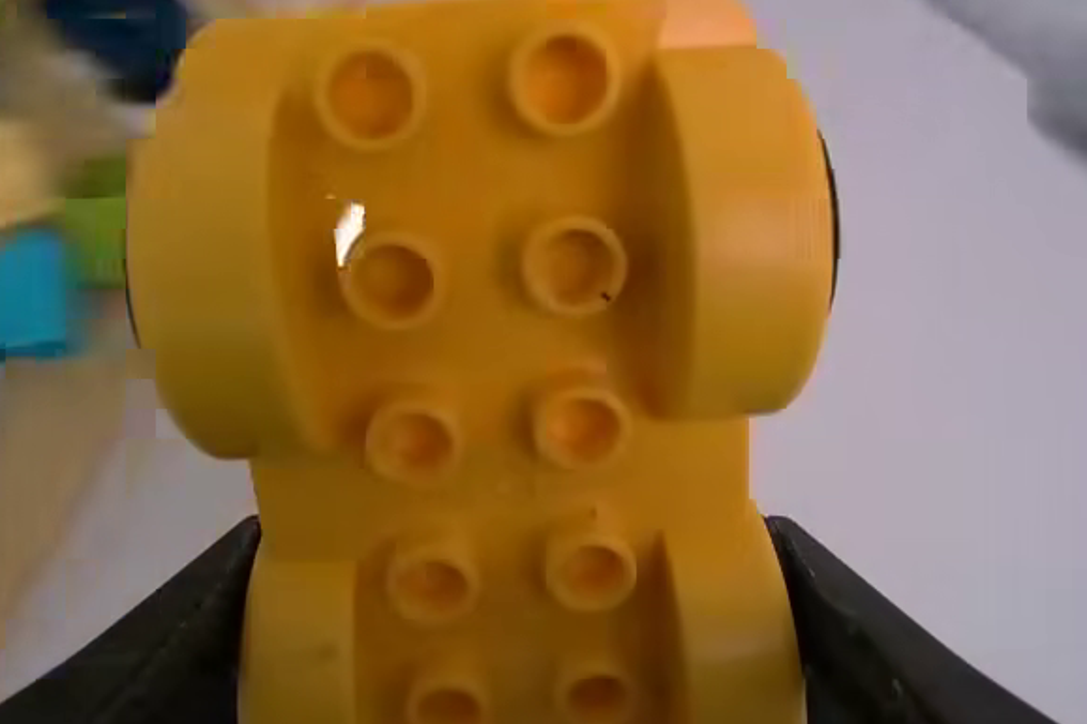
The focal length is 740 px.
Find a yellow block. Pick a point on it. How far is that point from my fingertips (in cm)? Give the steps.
Where the fingertips would meet: at (506, 561), depth ≈ 9.5 cm
Yellow block: at (489, 274), depth ≈ 6.7 cm
Ahead = object depth - fingertip depth = 6.7 - 9.5 = -2.8 cm
Right of the fingertips ≈ -0.2 cm
Down from the fingertips ≈ -3.6 cm
Distance = √(ahead² + right² + down²) = √((-2.8)² + (-0.2)² + (-3.6)²) = 4.6 cm
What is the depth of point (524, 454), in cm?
7.2
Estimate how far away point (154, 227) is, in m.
0.060
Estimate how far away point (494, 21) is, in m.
0.065
